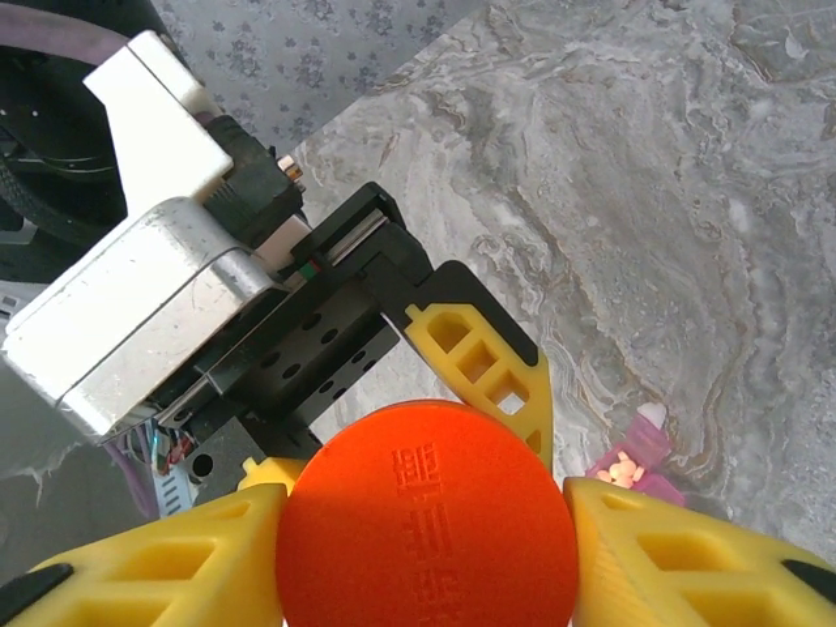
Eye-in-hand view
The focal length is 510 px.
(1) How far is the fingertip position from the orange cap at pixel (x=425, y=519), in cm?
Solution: 1.5 centimetres
